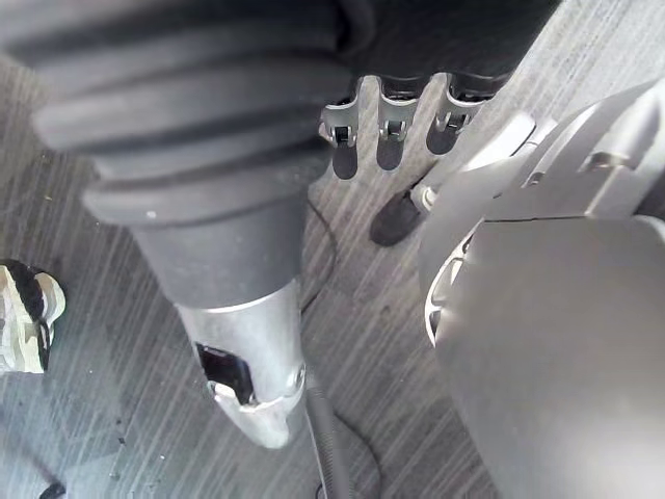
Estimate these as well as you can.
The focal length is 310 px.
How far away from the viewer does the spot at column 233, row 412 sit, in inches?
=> approx. 3.4 in
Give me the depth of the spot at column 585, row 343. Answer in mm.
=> approx. 64 mm
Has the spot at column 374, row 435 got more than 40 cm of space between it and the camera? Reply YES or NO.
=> YES
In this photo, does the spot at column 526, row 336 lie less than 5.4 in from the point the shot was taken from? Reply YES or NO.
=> YES
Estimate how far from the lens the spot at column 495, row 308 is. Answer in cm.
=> approx. 9.6 cm
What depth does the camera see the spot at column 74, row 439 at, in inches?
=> approx. 32.5 in
